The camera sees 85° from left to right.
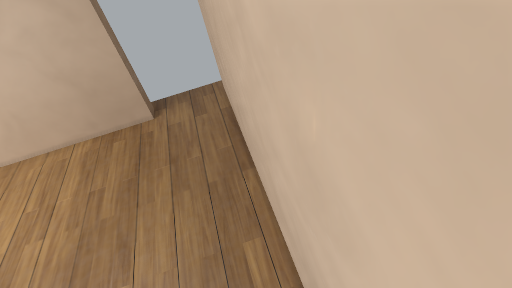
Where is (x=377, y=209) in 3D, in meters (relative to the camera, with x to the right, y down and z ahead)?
(0.113, 0.061, 0.261)

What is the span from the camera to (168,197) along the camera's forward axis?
6.068 ft

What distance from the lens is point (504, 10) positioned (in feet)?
0.34

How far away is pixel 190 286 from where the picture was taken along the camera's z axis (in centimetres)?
140.0

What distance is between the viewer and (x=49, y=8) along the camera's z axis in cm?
184.9

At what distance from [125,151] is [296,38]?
2.27 m

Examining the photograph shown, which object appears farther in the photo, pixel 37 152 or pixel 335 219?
pixel 37 152

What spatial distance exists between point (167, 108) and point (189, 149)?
698 mm

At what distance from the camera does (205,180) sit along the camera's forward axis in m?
1.90

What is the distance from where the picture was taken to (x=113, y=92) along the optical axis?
7.585ft

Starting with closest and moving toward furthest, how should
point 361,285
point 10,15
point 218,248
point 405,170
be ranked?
1. point 405,170
2. point 361,285
3. point 218,248
4. point 10,15

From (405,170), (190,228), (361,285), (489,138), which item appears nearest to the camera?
(489,138)

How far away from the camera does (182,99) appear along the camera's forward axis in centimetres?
272.3

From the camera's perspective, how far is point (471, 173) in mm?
141

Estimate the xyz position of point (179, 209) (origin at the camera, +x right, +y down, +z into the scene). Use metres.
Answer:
(-0.479, 0.410, 1.761)

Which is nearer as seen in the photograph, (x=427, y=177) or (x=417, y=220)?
(x=427, y=177)

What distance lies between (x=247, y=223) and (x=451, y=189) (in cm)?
151.2

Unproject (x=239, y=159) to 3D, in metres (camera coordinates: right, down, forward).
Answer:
(-0.117, 0.109, 1.986)

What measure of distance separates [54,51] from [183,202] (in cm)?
144.1

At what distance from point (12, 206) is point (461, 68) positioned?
2738mm

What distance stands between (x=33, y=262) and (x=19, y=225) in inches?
15.72

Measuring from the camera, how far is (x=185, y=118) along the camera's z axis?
8.132ft
